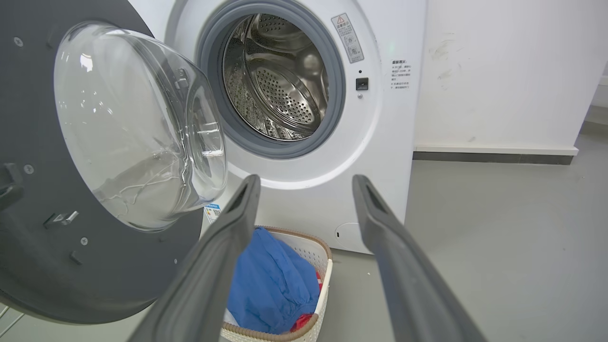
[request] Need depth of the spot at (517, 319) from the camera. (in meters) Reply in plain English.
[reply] I'd say 0.481 metres.
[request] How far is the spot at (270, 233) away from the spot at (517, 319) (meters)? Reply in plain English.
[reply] Roughly 0.585 metres.
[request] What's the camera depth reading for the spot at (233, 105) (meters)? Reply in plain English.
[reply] That's 0.632 metres.
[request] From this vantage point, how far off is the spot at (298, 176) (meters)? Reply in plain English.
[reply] The camera is 0.590 metres from the spot at (298, 176).
